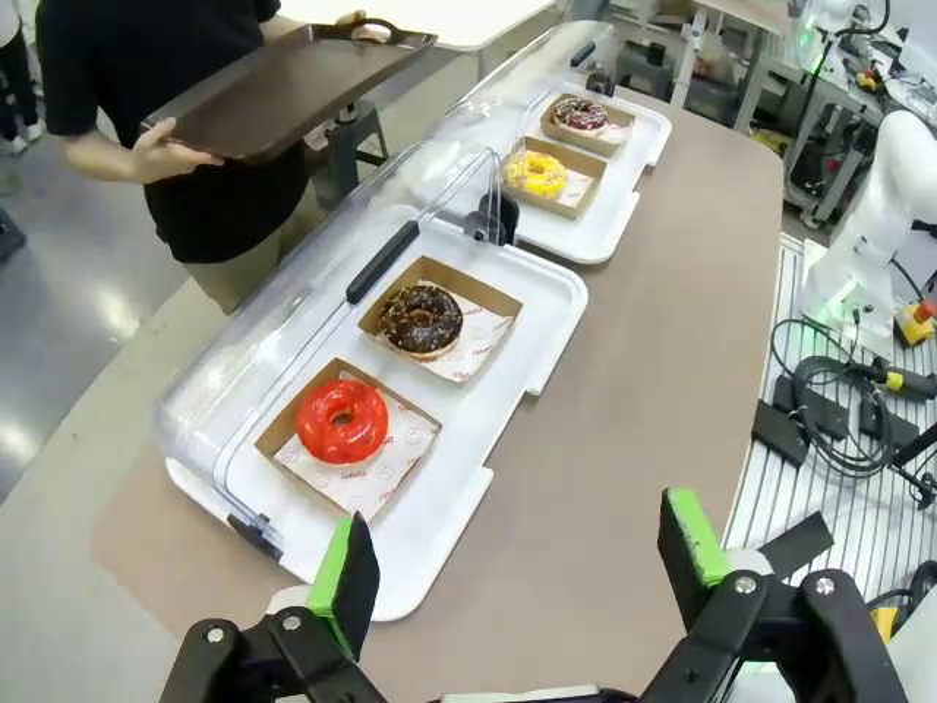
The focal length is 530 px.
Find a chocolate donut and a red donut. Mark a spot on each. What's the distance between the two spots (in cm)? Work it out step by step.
Chocolate donut: pixel (420, 318), depth: about 58.5 cm
Red donut: pixel (341, 421), depth: about 51.5 cm
Gap across the image: about 12.9 cm
Depth gap = 58.5 - 51.5 = 7.0 cm
Total distance = sqrt(gap across the image^2 + depth gap^2) = sqrt(12.9^2 + 7.0^2) = 14.7 cm
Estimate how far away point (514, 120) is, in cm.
56.2
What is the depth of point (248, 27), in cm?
68.3
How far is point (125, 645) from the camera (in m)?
1.107
